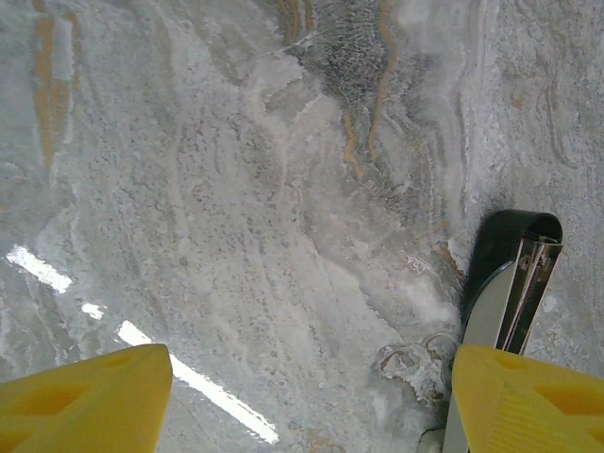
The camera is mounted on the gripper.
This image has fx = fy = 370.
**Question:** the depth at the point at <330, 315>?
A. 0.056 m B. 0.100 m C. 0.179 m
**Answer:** C.

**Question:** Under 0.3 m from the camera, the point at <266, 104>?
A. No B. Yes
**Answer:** B.

